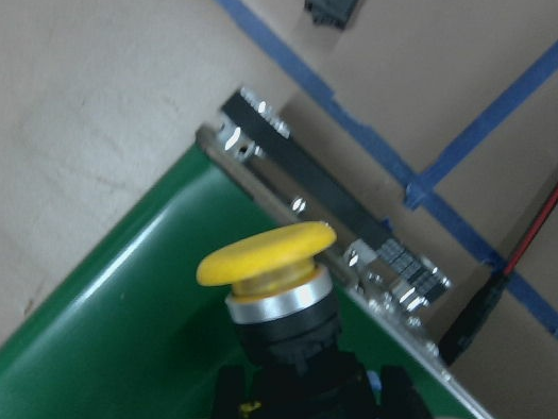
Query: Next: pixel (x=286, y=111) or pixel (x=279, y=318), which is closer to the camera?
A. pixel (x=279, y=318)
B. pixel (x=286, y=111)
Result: A
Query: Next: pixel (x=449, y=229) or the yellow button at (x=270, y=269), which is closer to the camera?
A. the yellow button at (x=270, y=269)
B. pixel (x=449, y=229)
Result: A
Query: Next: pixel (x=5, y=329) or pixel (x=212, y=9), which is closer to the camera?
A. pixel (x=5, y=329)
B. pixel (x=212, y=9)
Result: B
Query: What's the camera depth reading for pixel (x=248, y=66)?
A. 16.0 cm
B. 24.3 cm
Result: B
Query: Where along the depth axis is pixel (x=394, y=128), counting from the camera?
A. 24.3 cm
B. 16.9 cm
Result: A
